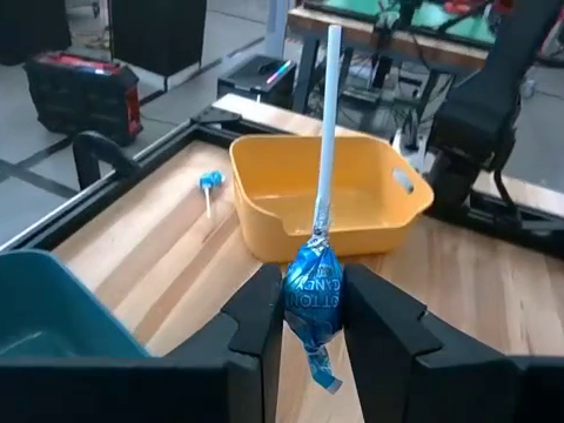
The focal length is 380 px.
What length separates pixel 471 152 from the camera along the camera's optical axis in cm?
43.2

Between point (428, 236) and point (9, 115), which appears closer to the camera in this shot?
point (428, 236)

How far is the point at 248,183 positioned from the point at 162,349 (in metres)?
0.224

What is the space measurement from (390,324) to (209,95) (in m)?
2.952

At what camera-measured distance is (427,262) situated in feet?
1.427

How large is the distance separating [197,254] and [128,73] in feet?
6.330

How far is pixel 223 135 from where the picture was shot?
57.1 centimetres

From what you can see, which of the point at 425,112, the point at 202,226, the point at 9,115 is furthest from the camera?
the point at 425,112

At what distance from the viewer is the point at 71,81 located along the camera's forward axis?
195.0 cm

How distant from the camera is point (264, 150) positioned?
456 millimetres

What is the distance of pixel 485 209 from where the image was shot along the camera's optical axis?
1.666ft

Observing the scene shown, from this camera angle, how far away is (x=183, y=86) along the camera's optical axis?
2903 millimetres

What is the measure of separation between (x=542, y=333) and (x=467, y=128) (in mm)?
225

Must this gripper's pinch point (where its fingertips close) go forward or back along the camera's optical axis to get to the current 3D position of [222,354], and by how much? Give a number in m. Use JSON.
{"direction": "back", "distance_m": 0.052}

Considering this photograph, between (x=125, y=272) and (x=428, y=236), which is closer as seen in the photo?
(x=125, y=272)

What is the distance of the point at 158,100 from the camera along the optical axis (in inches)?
104.46

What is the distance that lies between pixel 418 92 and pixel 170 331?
2.846 metres

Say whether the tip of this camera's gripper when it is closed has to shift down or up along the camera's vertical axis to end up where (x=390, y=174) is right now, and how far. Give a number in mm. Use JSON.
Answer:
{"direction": "up", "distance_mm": 66}

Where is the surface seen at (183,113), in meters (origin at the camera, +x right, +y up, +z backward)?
(-0.656, 0.654, -2.543)

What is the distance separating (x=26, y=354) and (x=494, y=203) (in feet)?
1.797

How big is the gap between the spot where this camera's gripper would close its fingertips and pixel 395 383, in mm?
47

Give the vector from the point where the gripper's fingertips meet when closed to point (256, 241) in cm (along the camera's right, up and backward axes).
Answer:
(-3.5, -1.0, -27.6)

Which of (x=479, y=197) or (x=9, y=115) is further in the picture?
(x=9, y=115)

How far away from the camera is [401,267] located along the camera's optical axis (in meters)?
0.424

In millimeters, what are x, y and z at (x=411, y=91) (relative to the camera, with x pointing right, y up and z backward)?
(959, 889, -2813)

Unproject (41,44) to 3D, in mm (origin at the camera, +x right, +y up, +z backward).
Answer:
(-1856, 1293, -2915)

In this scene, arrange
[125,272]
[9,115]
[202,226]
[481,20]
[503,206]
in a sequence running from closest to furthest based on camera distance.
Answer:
1. [125,272]
2. [202,226]
3. [503,206]
4. [481,20]
5. [9,115]
